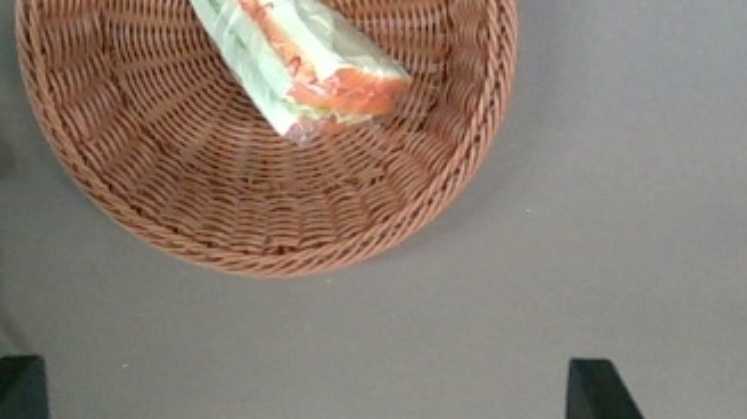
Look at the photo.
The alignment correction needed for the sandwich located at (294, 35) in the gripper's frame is 3.0 centimetres left and 3.1 centimetres up.
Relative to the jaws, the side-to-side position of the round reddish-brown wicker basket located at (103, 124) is 15.8 centimetres left.
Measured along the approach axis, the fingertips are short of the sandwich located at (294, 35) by 29.9 centimetres.
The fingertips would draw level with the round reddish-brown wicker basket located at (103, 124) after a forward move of 38.7 centimetres.
